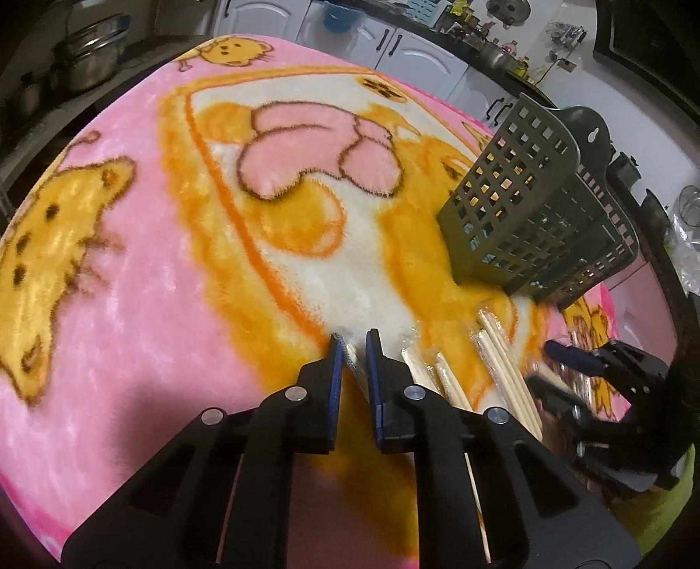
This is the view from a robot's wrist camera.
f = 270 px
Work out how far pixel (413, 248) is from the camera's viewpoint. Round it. around 0.17 m
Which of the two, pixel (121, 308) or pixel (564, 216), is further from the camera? pixel (564, 216)
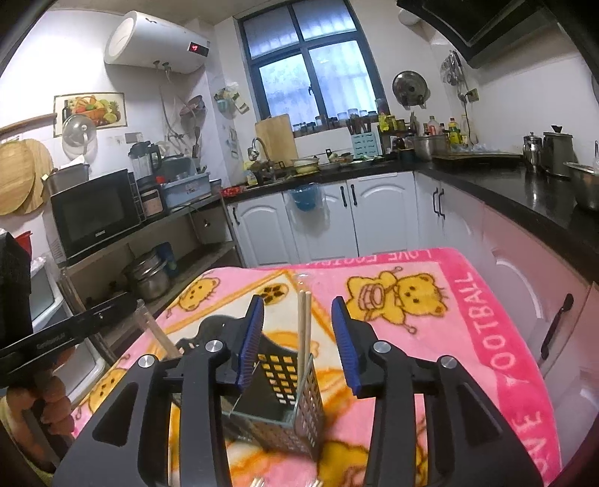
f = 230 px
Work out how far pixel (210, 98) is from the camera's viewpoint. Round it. around 1.53 m
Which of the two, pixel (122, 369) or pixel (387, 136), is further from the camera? pixel (387, 136)
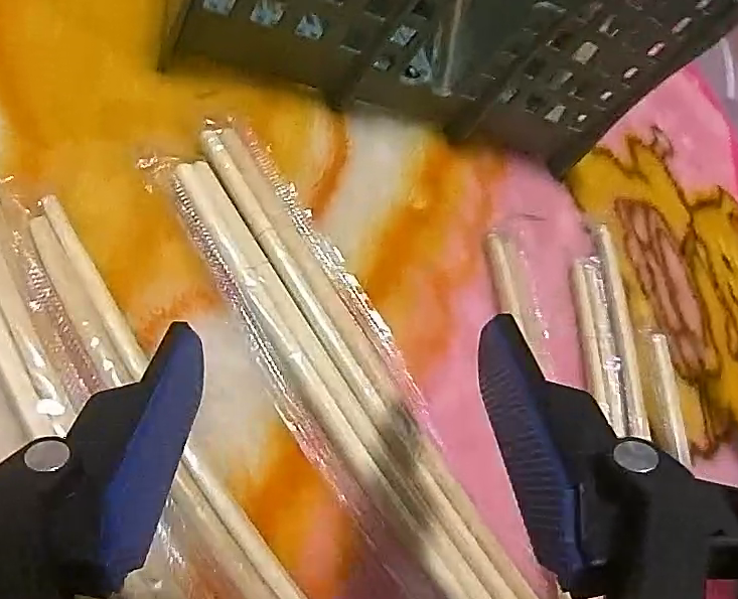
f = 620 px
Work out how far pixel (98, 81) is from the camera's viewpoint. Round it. around 0.15 m
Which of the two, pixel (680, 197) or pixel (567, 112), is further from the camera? pixel (680, 197)
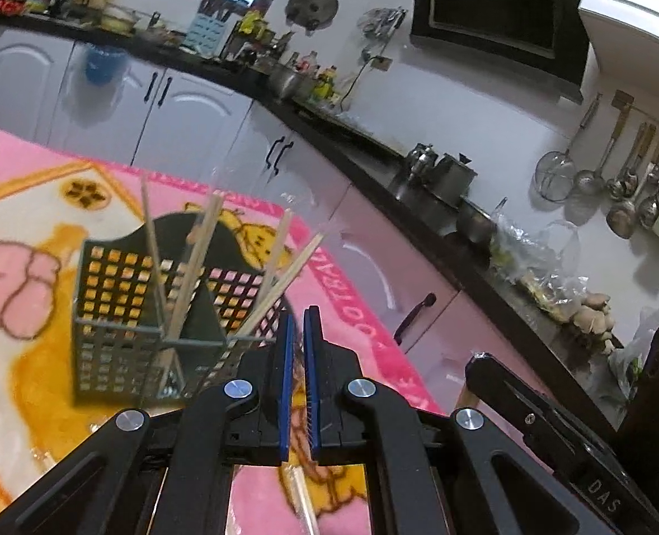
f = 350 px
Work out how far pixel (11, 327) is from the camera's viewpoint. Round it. around 0.21 m
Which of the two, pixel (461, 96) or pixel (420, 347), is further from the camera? pixel (461, 96)
